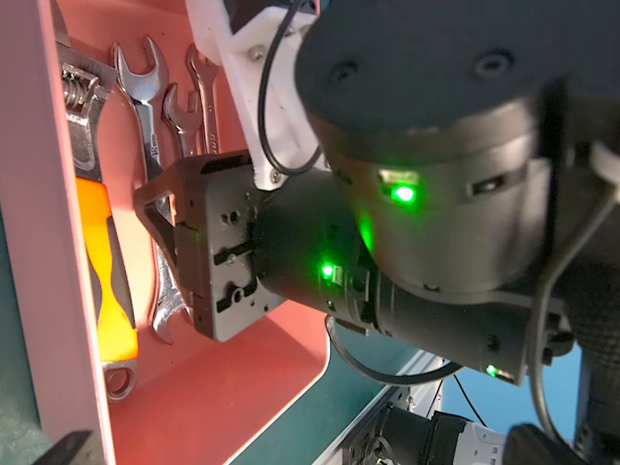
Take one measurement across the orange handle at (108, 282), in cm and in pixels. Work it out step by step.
Real span ≈ 9.1 cm
Edges: (95, 182), (120, 361)
Span in pixels = √((120 − 95)² + (361 − 182)²) = 181 px
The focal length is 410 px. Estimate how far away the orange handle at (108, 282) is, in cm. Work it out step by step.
Distance from the camera = focal length × real span / span in pixels = 410 × 9.1 / 181 = 20.6 cm
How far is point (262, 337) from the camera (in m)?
0.29
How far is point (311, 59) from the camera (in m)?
0.09
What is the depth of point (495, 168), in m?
0.08
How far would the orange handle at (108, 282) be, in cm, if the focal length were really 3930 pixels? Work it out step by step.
Distance from the camera = focal length × real span / span in pixels = 3930 × 9.1 / 181 = 197.6 cm
